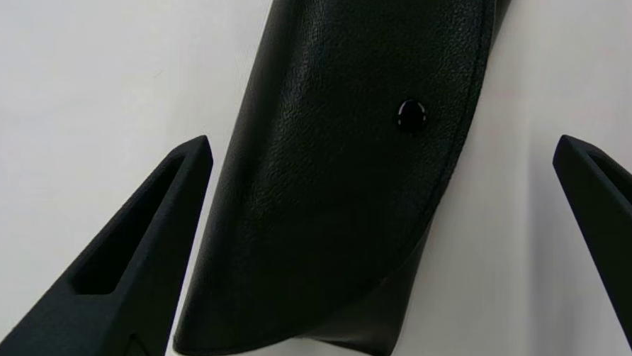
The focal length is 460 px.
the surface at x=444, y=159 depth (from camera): 12.8 cm.
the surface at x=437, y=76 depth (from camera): 12.5 cm.
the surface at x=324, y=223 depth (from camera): 13.1 cm.
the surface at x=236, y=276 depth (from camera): 13.3 cm.
